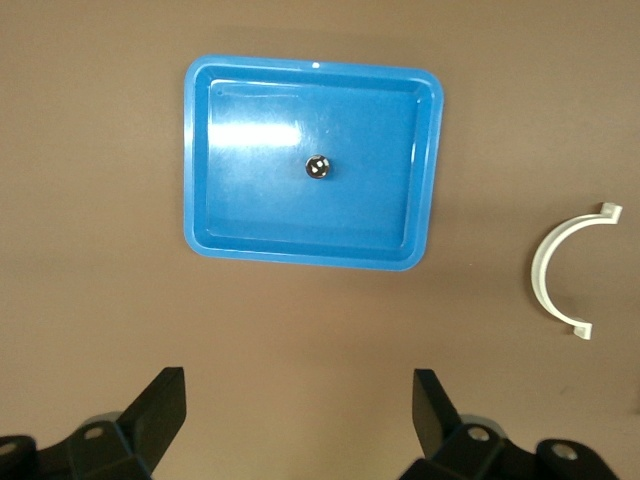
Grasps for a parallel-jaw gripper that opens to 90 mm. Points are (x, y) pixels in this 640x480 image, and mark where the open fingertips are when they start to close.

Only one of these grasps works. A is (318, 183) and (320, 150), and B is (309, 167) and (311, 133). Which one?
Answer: A

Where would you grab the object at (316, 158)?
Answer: [[314, 148], [320, 185]]

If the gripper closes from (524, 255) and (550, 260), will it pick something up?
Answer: Yes

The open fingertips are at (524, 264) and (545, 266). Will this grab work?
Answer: Yes

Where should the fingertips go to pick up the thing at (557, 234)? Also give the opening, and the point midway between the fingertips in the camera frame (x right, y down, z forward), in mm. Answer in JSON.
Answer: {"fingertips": [[518, 272], [550, 272]], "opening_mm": 48, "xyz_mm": [306, 40, 559]}

